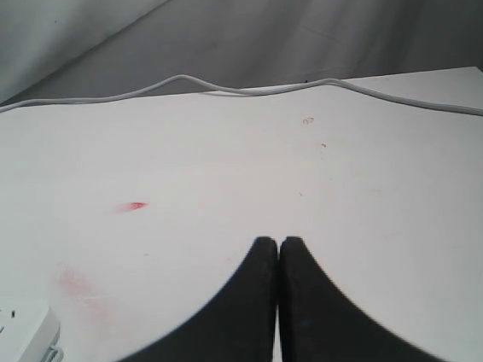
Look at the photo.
Identify whether the power strip at (x=31, y=357) is left or right of the gripper in the image. -> Left for the power strip at (x=31, y=357).
distance from camera to the power strip at (x=31, y=357)? -> 283 millimeters.
My hand camera: how far up or down to the power strip at (x=31, y=357) from my aim? -> Go 142 millimeters down.
